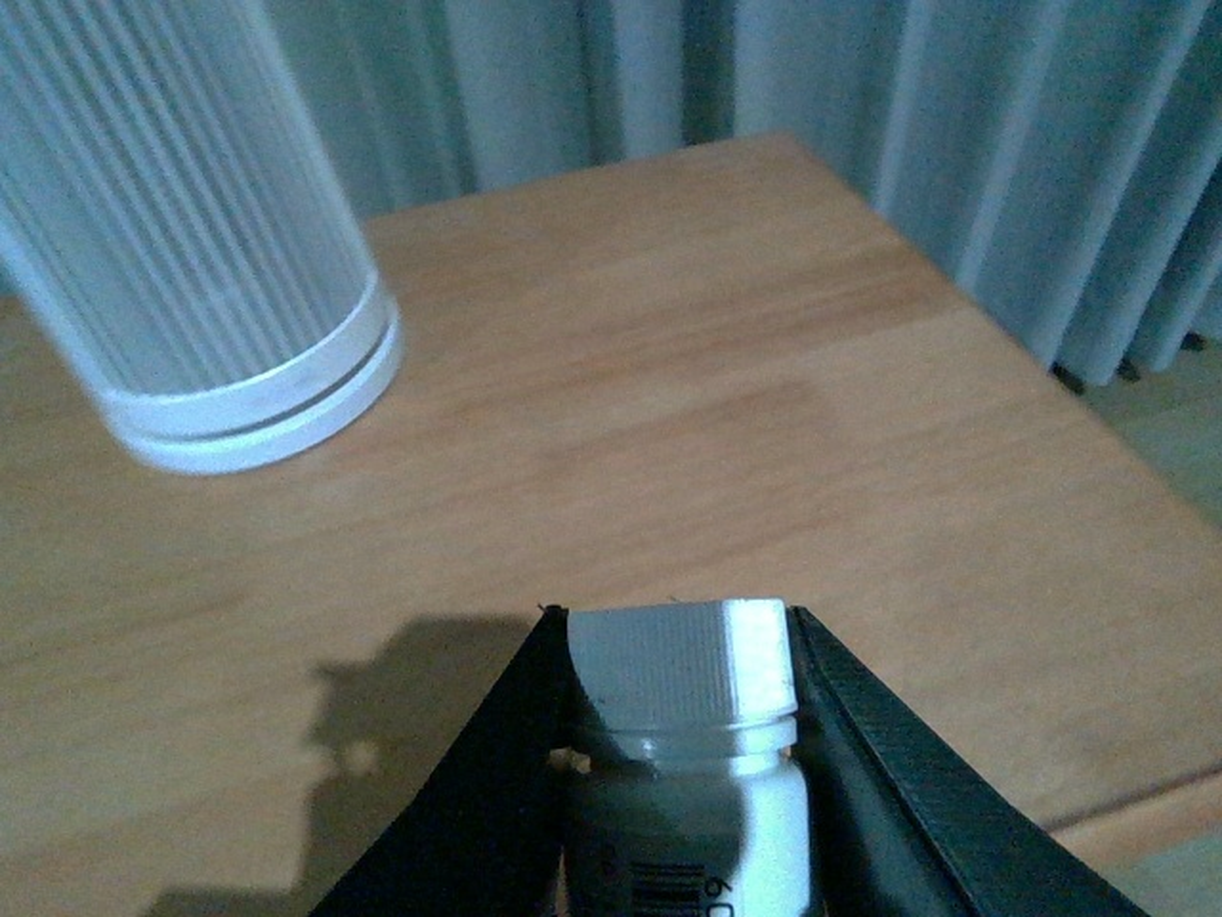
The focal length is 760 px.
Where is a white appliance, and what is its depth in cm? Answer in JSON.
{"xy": [193, 247], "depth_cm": 23.7}
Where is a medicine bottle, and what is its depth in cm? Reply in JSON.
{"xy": [749, 833], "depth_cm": 7.6}
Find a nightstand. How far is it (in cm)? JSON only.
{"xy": [669, 381], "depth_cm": 30.5}
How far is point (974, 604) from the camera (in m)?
0.228
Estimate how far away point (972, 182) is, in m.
0.703
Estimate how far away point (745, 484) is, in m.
0.266
